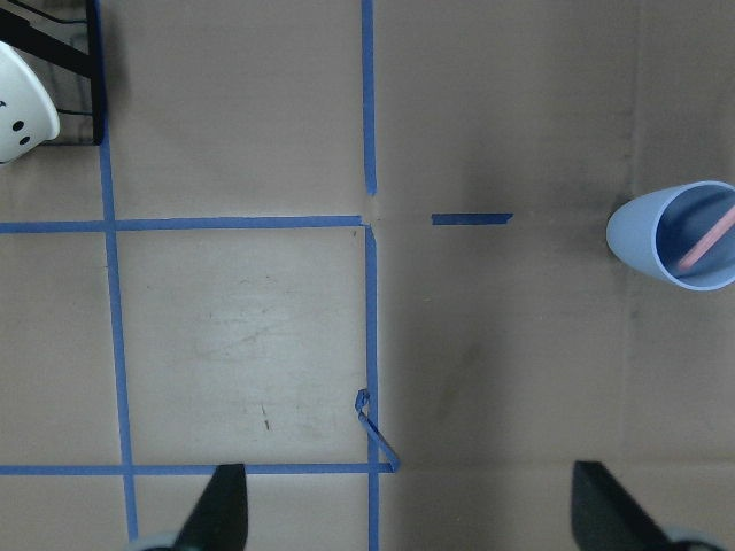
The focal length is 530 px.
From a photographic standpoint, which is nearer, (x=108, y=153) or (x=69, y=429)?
(x=108, y=153)

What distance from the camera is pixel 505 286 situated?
0.490 m

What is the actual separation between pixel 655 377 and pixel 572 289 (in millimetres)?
117

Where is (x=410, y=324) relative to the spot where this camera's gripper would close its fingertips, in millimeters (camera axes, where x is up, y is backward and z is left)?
(12, -336, -24)

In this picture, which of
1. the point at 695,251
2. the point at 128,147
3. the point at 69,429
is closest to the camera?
the point at 695,251

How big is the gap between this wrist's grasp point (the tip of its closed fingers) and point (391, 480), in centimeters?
38.3

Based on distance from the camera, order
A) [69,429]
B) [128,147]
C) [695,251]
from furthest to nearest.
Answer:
[69,429]
[128,147]
[695,251]

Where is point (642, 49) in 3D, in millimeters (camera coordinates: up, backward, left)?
(196, -461, -235)

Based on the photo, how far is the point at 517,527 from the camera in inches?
20.53

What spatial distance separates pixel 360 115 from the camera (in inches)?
18.57

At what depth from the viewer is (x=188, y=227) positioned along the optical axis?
0.487 metres

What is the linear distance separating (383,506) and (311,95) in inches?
15.53

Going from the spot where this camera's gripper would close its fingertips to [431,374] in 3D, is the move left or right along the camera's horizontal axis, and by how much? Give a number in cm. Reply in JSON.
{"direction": "right", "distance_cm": 4.4}

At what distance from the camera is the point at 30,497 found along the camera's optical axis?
1.716 feet

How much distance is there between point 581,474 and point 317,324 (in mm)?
374

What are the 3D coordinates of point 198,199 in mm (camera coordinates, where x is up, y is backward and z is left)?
(69, -483, 159)

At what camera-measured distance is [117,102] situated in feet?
1.551

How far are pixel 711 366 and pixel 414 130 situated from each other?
355 millimetres

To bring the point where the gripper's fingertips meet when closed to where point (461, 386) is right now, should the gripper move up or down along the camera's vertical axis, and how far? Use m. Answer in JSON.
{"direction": "down", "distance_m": 0.047}

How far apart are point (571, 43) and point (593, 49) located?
0.020 metres

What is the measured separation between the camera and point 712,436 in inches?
19.95

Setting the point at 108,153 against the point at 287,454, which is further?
the point at 287,454

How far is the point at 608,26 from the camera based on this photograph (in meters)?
0.459

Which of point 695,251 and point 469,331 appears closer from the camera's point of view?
point 695,251

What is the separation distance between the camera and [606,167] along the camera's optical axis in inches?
18.70

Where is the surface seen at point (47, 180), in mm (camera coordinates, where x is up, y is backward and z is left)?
(86, -482, 296)

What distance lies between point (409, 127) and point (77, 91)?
29.5cm
